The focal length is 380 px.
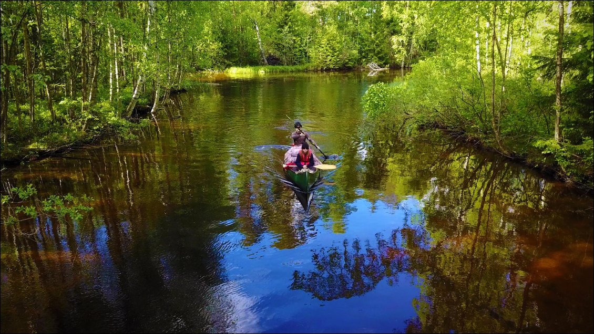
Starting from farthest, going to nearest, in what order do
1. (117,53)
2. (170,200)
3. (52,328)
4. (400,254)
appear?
(117,53) > (170,200) > (400,254) > (52,328)

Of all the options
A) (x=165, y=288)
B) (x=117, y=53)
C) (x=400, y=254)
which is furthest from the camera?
(x=117, y=53)

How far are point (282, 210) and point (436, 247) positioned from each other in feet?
13.7

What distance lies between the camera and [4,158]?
13.0 m

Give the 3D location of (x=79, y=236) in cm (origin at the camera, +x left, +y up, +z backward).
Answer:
(518, -165, -898)

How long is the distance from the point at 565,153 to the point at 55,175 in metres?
16.2

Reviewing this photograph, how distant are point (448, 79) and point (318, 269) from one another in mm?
12245

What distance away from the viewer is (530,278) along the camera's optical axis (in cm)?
755

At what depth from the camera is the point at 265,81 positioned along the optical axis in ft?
152

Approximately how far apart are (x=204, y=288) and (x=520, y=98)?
42.8 feet

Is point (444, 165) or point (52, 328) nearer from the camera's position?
point (52, 328)

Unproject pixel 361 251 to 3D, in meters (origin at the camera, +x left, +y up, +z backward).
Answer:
(-1.48, -1.94, -8.69)

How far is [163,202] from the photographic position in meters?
11.1

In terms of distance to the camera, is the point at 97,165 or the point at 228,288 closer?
the point at 228,288

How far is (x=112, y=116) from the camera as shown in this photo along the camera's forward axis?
16312 millimetres

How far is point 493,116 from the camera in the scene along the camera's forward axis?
1413 centimetres

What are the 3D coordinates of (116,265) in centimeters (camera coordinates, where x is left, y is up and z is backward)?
(374, -204, -780)

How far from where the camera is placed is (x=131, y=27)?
1485 centimetres

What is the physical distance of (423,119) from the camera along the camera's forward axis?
1878 centimetres

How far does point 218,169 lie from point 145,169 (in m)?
2.71

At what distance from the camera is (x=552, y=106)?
11.1 m

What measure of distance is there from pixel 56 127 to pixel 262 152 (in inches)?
326
